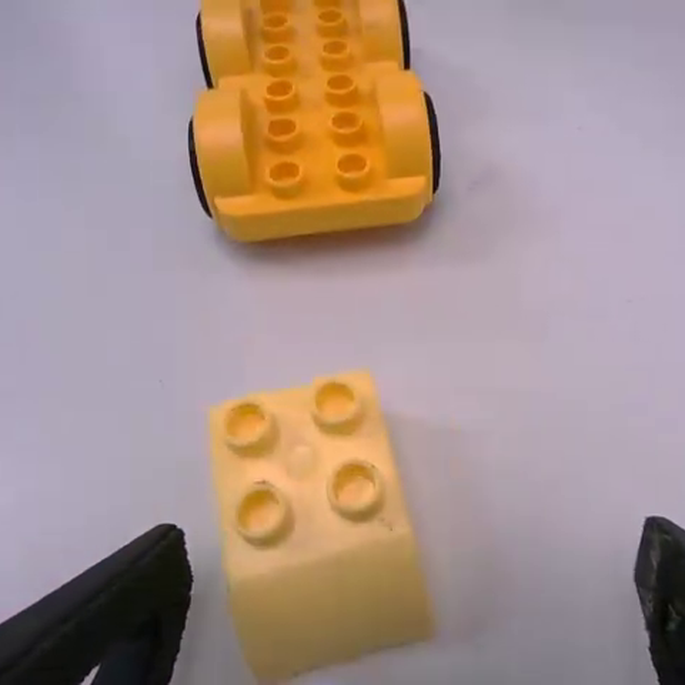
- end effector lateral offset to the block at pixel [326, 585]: Left by 1.4 cm.
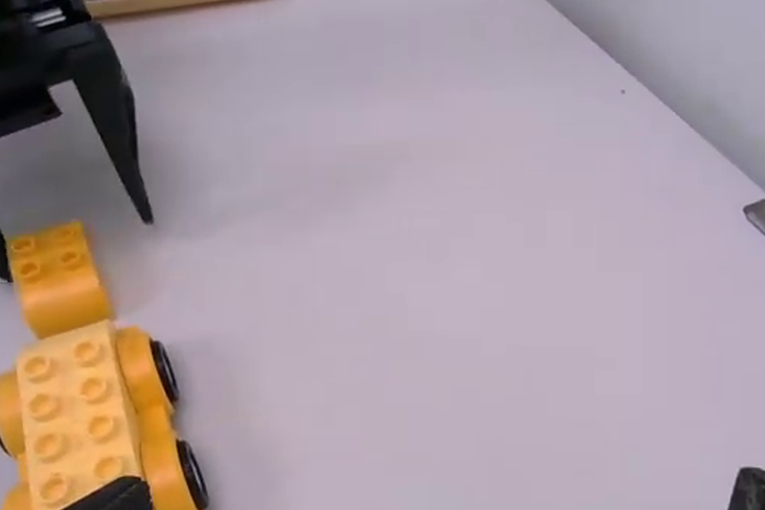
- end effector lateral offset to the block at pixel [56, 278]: Left by 16.6 cm.
